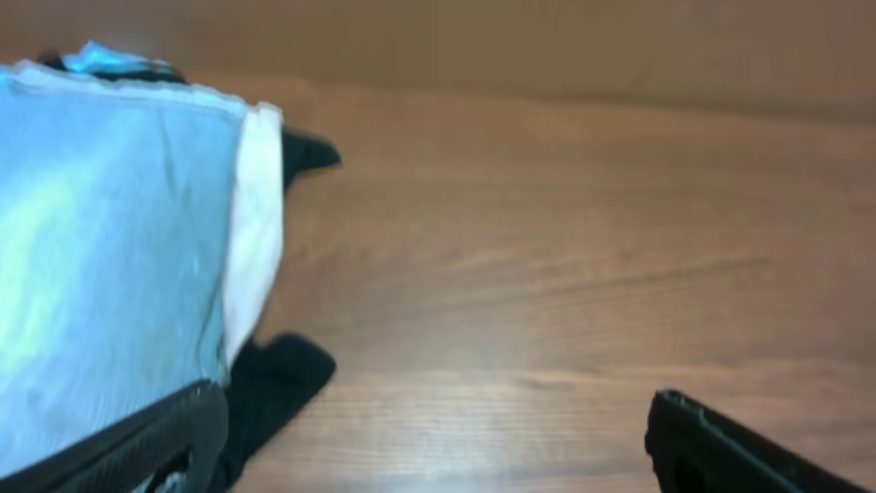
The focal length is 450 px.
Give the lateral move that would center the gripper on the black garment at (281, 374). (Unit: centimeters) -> Left 11.1 cm
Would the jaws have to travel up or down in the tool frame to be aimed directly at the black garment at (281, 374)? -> Down
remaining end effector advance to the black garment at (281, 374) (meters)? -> 0.170 m
